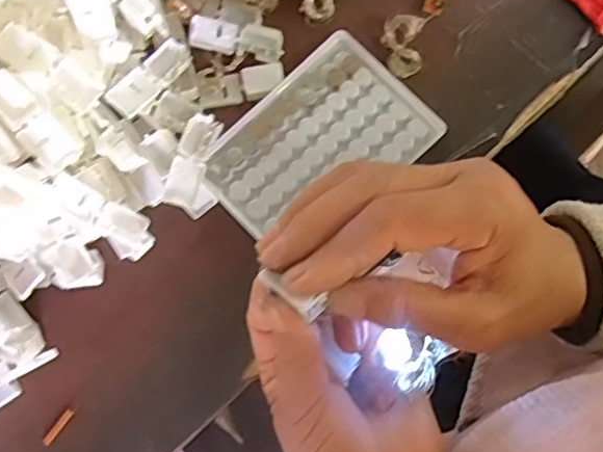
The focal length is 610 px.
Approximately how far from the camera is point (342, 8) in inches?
15.30

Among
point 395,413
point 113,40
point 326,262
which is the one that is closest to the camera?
point 326,262

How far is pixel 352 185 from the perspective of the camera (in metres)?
0.233

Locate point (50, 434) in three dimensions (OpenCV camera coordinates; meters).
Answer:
(-0.146, 0.122, 0.364)

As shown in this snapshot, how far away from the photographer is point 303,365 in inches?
9.64

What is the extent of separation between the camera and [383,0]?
0.389m

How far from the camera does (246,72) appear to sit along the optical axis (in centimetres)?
38.0

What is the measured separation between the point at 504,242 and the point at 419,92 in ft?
0.604

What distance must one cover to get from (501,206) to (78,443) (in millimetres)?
283

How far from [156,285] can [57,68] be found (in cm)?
13.3

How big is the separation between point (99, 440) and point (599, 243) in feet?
0.964

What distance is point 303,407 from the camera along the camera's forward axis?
248mm

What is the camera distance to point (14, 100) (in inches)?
12.66

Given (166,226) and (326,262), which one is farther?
(166,226)

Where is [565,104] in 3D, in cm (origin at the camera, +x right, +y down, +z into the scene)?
(38.1, -17.6, 85.3)

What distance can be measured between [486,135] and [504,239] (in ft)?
0.542

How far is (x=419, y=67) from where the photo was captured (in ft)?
1.242

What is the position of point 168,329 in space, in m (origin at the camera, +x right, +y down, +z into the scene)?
(-0.077, 0.061, 0.360)

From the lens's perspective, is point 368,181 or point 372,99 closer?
point 368,181

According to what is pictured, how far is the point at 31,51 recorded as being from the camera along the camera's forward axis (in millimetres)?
328

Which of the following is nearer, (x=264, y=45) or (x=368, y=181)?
(x=368, y=181)

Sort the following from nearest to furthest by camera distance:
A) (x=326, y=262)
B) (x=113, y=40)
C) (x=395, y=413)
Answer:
1. (x=326, y=262)
2. (x=395, y=413)
3. (x=113, y=40)

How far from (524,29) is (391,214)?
0.766 feet
